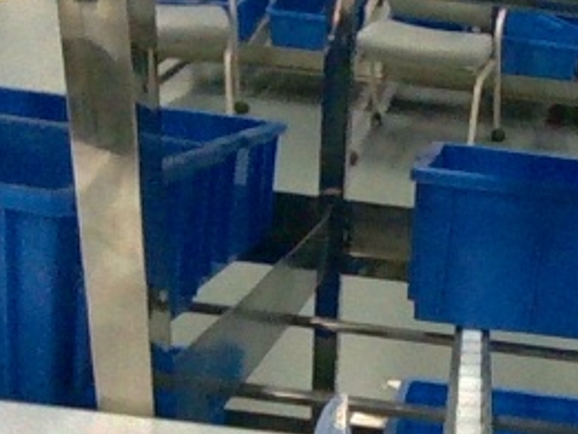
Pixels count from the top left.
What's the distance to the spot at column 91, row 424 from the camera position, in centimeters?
The estimated depth of the spot at column 91, row 424 from the camera is 57.6 centimeters.
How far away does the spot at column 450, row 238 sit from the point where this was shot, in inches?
Along the camera's viewing axis, the spot at column 450, row 238 is 37.5 inches out.
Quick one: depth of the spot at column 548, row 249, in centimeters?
Relative to the camera, the spot at column 548, row 249 sits at a depth of 93.1 centimeters.
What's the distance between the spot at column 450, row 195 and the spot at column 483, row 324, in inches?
The 3D distance between the spot at column 450, row 195 and the spot at column 483, row 324 comes to 5.9 inches.
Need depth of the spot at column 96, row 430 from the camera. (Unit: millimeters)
Measured from the camera, the spot at column 96, row 430 is 570 millimeters away.
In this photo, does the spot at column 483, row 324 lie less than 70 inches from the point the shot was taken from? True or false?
true
